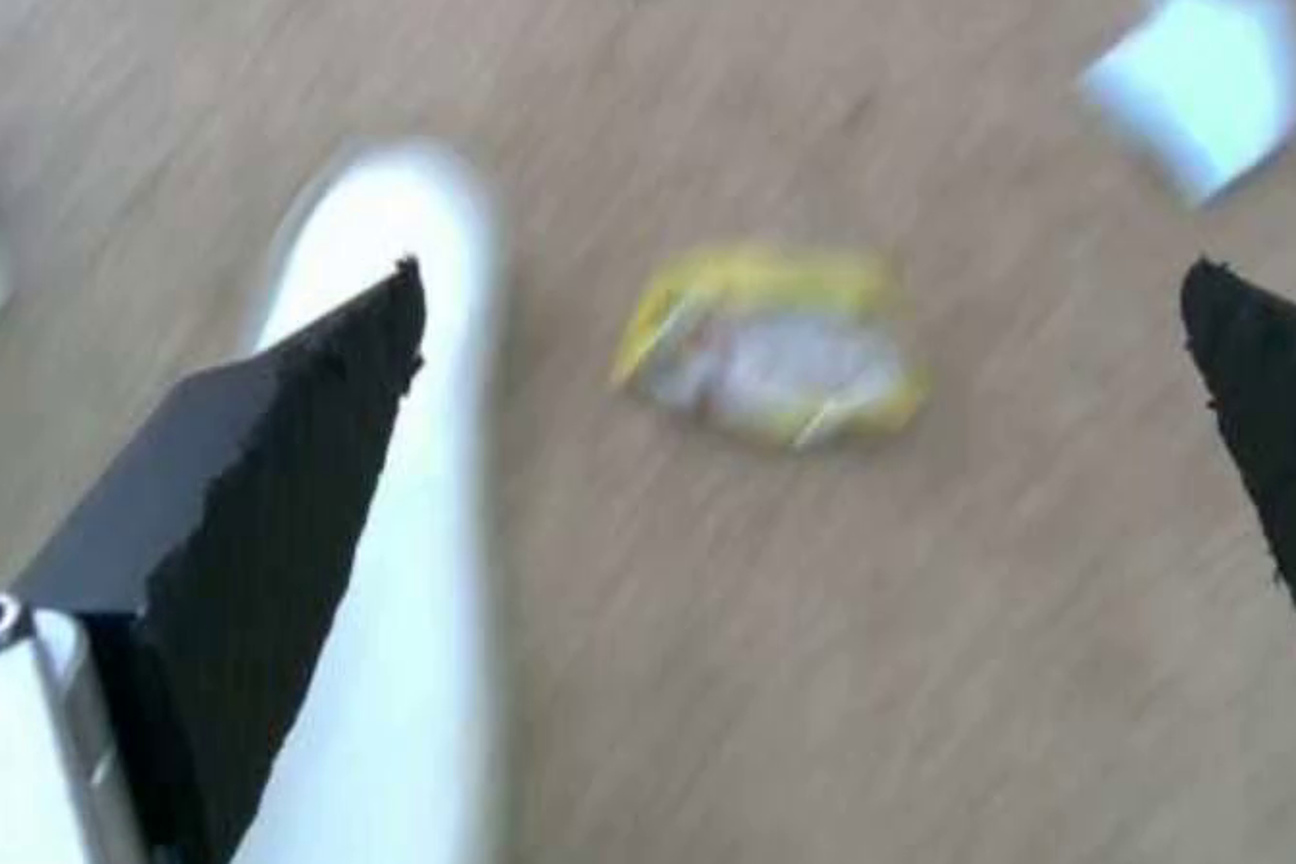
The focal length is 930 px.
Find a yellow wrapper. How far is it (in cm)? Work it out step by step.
Pixel: (772, 346)
Opposite edges: (624, 334), (907, 357)
Apparent size = √((907 - 624)² + (357 - 334)²) = 284 px
Real size ≈ 11.8 cm
Distance from the camera = focal length × real size / apparent size = 930 × 11.8 / 284 = 38.6 cm
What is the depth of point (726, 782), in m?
0.285
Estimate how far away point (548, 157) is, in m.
0.440
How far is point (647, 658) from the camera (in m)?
0.304
